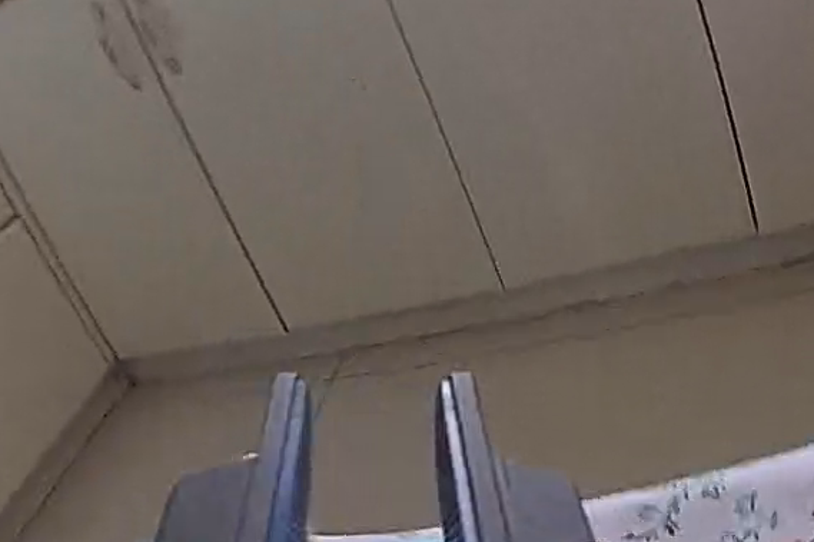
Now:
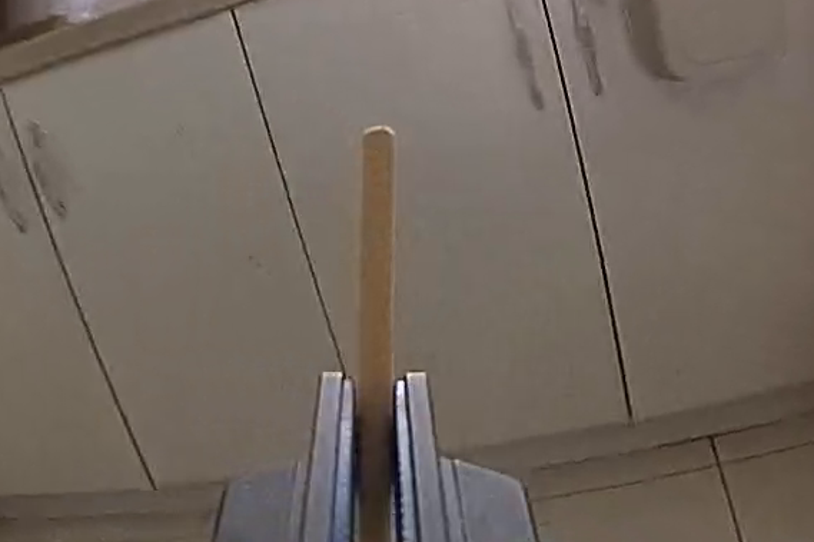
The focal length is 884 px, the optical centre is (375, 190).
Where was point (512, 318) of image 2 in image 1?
[632, 131]
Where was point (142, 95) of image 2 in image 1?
out of view
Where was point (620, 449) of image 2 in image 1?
[748, 264]
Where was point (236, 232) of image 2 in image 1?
[349, 65]
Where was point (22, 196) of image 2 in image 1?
[131, 54]
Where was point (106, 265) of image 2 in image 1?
[222, 112]
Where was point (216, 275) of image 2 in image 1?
[332, 110]
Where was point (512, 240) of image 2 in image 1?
[626, 52]
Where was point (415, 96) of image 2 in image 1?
out of view
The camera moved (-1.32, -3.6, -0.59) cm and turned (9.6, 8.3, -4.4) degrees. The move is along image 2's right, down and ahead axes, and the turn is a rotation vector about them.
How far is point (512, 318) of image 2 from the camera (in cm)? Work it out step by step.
Match in image 1: (632, 131)
Lens distortion: too large to triangulate
Depth ~ 114.1 cm
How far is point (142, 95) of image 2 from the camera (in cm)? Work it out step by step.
Match in image 1: out of view, so can't triangulate
Depth ~ 113.3 cm
